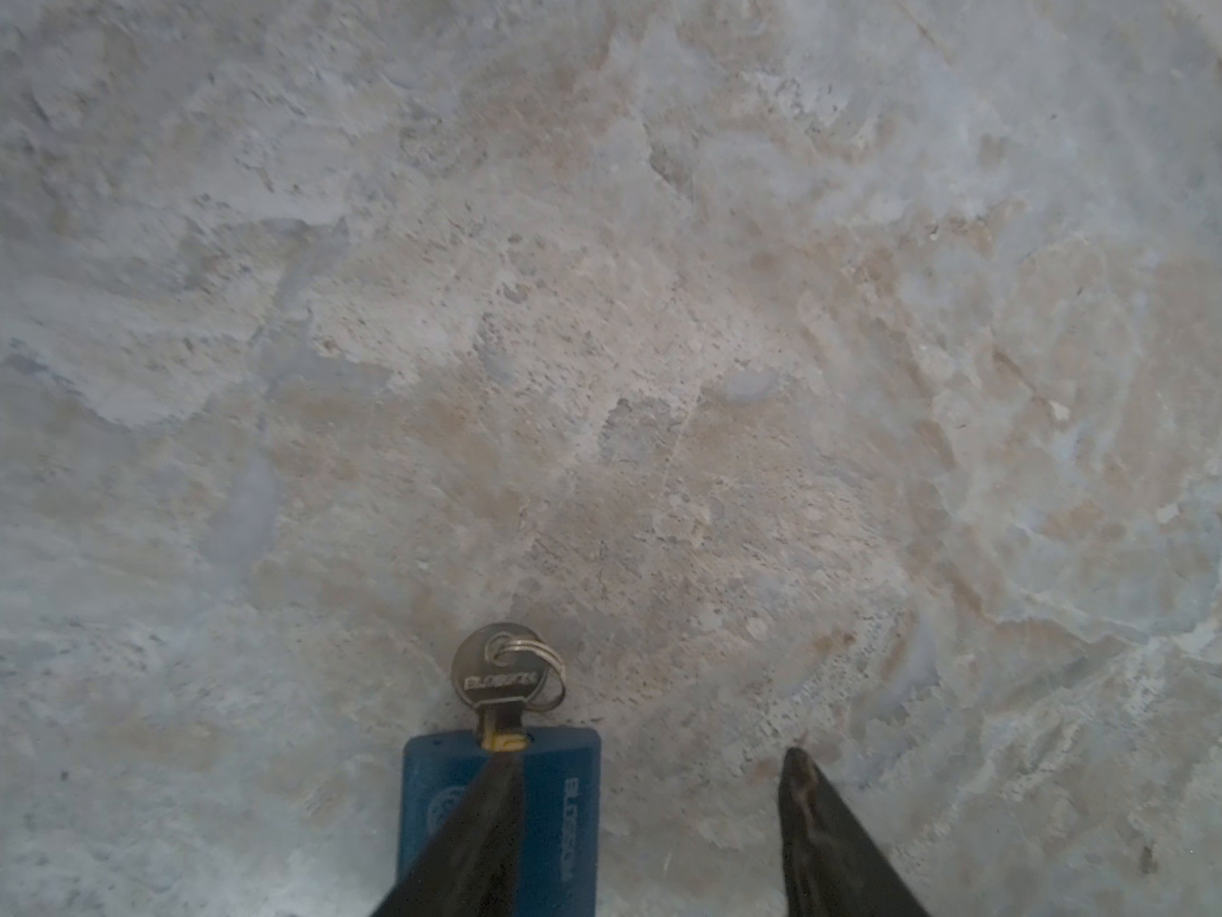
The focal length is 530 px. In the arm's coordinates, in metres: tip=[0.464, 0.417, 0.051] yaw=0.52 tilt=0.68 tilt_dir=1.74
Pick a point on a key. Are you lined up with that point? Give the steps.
Key: at (496, 674)
Going straight down, the gripper lands at: (610, 756)
Gap right in the picture ≈ -0.022 m
Gap up in the picture ≈ 0.016 m
Picture right, in the arm's axes = (cos(yaw), sin(yaw)) = (cos(0.52), sin(0.52)) = (0.868, 0.497)
Picture up, in the arm's axes = (-sin(yaw), cos(yaw)) = (-0.497, 0.868)
Move = gap right × picture right + gap up × picture up = -0.022 × (0.868, 0.497) + 0.016 × (-0.497, 0.868) = (-0.027, 0.003) m
New position = tip + move = (0.464, 0.417) + (-0.027, 0.003) = (0.437, 0.420) m
Length of the move = √((-0.027)² + 0.003²) = 0.027 m
Lined up (within 0.02 m)? 0.027 ≥ 0.02, so no
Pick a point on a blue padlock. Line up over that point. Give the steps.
Blue padlock: at (562, 823)
Going straight down, the gripper lands at: (610, 756)
Gap right in the picture ≈ -0.010 m
Gap up in the picture ≈ -0.009 m
Picture right, in the arm's axes = (cos(yaw), sin(yaw)) = (cos(0.52), sin(0.52)) = (0.868, 0.497)
Picture up, in the arm's axes = (-sin(yaw), cos(yaw)) = (-0.497, 0.868)
Move = gap right × picture right + gap up × picture up = -0.010 × (0.868, 0.497) + (-0.009) × (-0.497, 0.868) = (-0.004, -0.013) m
New position = tip + move = (0.464, 0.417) + (-0.004, -0.013) = (0.460, 0.404) m
Length of the move = √((-0.004)² + (-0.013)²) = 0.014 m
Lined up before moving (within 0.02 m)? 0.014 < 0.02, so yes
